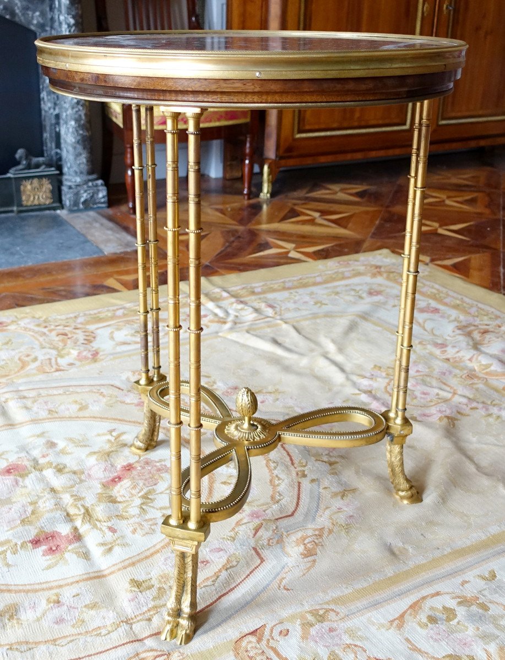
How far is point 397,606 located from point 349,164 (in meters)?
3.19

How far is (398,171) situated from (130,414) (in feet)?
8.96

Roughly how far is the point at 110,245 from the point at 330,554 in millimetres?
1749

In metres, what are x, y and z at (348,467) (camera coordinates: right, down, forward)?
(0.18, 0.25, 1.39)

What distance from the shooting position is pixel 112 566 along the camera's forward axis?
1.12 meters

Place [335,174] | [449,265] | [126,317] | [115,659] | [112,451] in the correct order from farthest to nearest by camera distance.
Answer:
[335,174] → [449,265] → [126,317] → [112,451] → [115,659]

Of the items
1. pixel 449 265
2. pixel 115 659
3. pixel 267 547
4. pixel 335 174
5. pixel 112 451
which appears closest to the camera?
pixel 115 659

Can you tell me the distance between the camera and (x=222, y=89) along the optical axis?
31.3 inches

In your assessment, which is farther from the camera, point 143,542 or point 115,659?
point 143,542

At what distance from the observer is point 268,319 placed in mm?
2061

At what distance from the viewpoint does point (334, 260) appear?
252 cm

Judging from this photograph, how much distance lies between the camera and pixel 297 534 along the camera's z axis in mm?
1200

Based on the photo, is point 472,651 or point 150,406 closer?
point 472,651

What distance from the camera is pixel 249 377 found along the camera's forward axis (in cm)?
173

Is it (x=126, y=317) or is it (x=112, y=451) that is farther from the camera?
(x=126, y=317)

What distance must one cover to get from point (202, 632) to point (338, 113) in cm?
273

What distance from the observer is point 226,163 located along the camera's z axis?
3.57 metres

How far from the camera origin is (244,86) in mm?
793

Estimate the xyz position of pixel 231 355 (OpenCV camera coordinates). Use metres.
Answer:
(-0.05, 0.06, 1.83)

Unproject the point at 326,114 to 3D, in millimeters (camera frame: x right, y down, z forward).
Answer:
(323, -944, 3303)

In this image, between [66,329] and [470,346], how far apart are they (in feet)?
3.38

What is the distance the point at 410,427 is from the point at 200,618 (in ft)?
1.54

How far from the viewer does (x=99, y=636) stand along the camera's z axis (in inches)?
38.9
